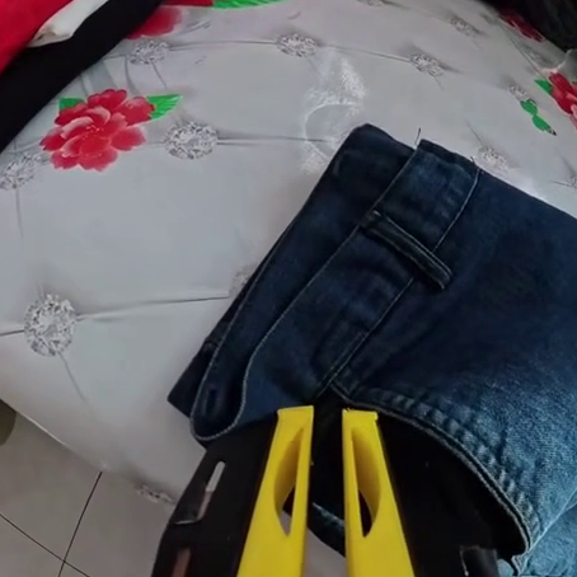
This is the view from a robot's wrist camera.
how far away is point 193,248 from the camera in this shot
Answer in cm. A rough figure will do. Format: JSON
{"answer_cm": 18}

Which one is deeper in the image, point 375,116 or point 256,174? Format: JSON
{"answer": "point 375,116"}

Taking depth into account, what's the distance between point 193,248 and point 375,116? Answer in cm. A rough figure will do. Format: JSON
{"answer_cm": 15}

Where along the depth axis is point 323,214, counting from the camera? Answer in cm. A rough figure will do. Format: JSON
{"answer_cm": 19}

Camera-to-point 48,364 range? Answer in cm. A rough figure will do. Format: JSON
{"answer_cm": 15}

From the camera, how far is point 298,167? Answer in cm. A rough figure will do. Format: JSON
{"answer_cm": 21}

